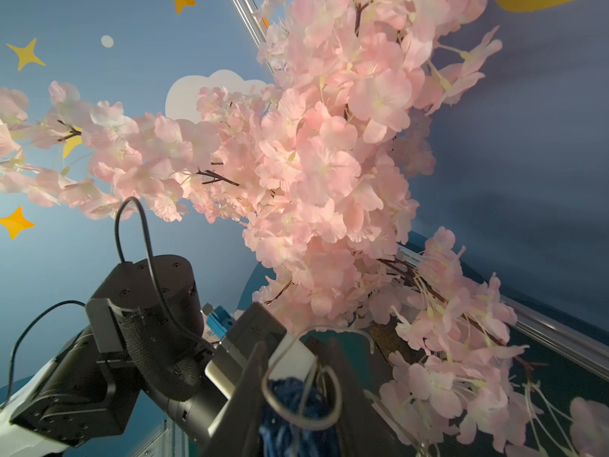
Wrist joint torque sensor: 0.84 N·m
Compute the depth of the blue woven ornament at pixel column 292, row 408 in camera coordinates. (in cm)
8.3

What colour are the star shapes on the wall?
The stars on the wall are yellow-orange.

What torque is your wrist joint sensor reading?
0.84 N·m

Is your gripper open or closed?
My gripper looks mostly closed, with its fingers around something blue.

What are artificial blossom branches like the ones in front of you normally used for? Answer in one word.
Decoration

